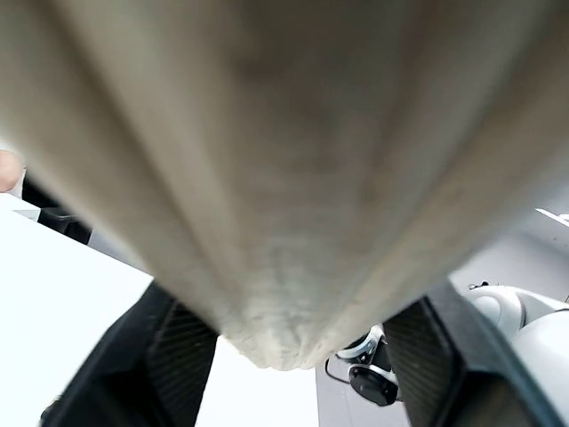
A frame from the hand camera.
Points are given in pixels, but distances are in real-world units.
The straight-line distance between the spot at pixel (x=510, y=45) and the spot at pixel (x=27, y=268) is 62.1 cm.
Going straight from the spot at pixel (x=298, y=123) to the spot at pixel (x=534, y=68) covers 3.8 cm.
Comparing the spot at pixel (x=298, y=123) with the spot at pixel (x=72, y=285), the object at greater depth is the spot at pixel (x=72, y=285).
